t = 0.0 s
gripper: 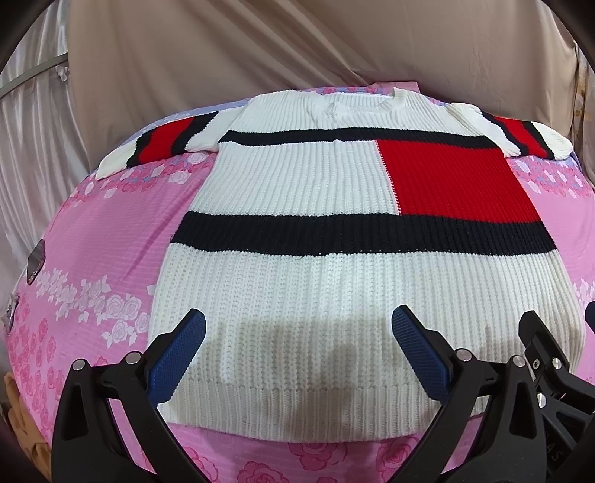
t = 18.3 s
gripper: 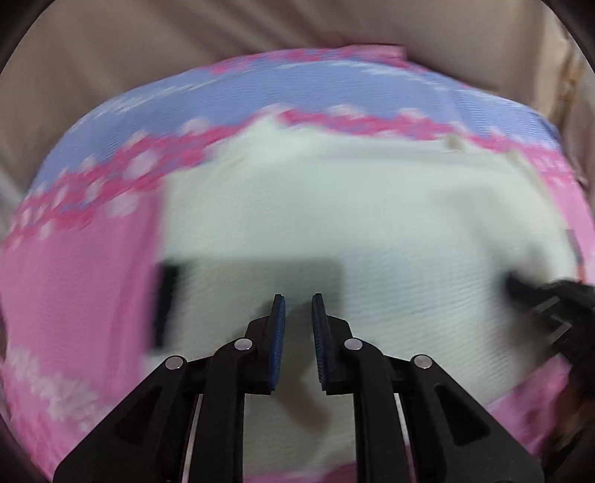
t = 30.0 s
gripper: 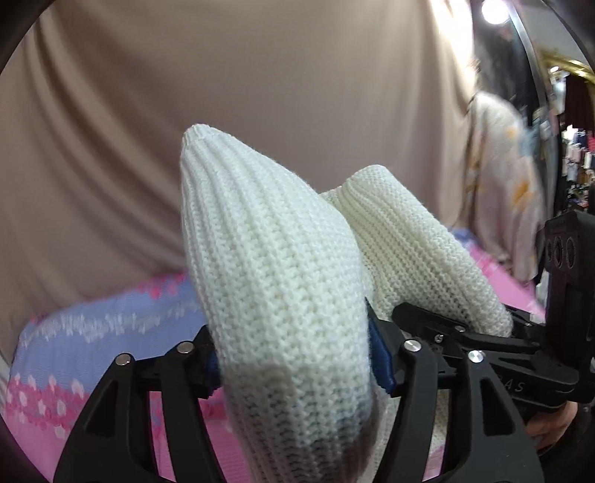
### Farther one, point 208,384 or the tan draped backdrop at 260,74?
The tan draped backdrop at 260,74.

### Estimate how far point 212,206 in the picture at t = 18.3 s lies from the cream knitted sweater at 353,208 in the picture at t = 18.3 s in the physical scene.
10.9 centimeters.

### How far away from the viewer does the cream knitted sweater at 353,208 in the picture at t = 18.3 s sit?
16.9 centimeters.

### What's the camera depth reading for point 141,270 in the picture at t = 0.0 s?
19.2 centimeters.

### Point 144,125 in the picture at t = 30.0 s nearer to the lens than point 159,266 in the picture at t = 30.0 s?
Yep.

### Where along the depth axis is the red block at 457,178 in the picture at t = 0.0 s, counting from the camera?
20.5 centimeters.

